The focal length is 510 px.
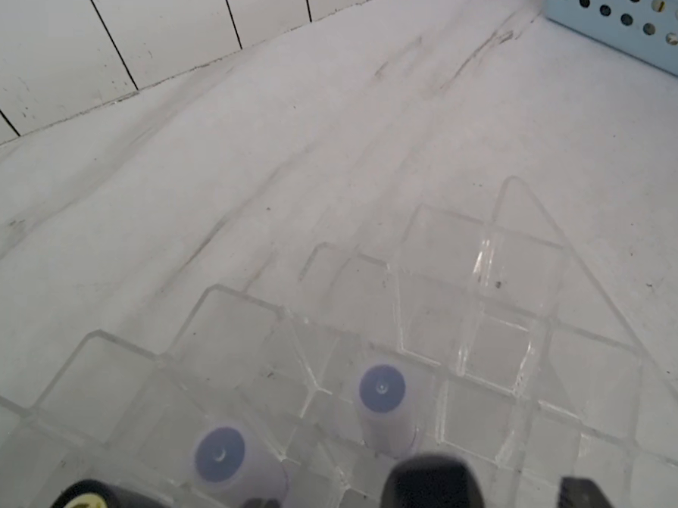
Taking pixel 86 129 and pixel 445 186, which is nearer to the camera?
pixel 445 186

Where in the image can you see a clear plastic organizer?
(502, 275)

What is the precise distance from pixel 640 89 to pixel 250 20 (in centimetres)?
26.3

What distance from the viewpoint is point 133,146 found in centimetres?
30.4

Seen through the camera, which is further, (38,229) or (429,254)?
(38,229)

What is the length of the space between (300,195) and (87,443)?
0.138m

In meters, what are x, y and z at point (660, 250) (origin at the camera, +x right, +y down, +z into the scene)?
(0.154, -0.002, 0.231)

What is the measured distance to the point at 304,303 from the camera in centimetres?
23.8

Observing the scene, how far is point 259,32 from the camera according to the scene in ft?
1.228

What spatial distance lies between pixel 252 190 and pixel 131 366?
0.099 meters

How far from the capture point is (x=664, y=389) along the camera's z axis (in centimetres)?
19.9

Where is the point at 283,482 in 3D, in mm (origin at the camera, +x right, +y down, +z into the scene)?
(-15, 63, 157)

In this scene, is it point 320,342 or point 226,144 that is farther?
point 226,144

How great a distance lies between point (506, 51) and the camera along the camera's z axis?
0.314m

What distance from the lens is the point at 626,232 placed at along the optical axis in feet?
0.778

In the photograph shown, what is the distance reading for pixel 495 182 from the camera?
0.859 feet

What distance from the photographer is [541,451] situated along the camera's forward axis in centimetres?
19.4

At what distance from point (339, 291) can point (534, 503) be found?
0.370 ft
